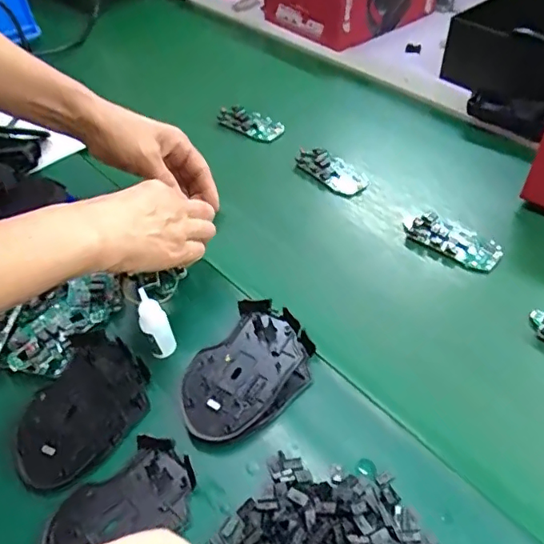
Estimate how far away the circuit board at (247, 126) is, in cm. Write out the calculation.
Endpoints: (219, 110), (282, 134)
Actual size ≈ 8.9 cm
Apparent size = √((282 − 219)² + (134 − 110)²) = 67 px
Focal length ≈ 520 px
Depth = focal length × actual size ÷ apparent size = 520 × 8.9 ÷ 67 = 69.1 cm
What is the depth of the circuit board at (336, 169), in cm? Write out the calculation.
Endpoints: (300, 150), (361, 192)
Actual size ≈ 8.7 cm
Apparent size = √((361 − 300)² + (192 − 150)²) = 74 px
Depth = focal length × actual size ÷ apparent size = 520 × 8.7 ÷ 74 = 61.1 cm
